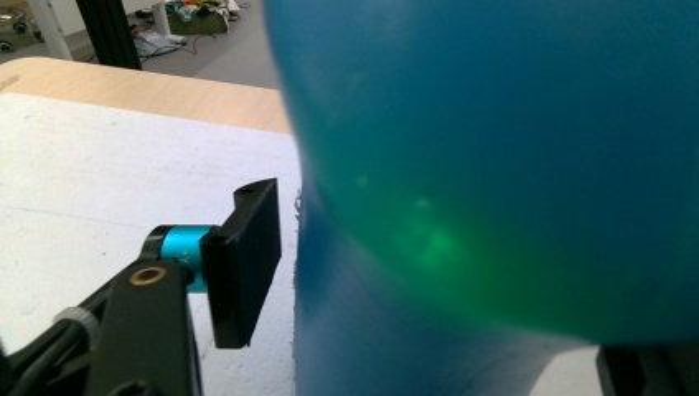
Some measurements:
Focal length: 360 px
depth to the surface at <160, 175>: 240 mm
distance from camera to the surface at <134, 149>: 260 mm
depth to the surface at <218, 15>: 2079 mm
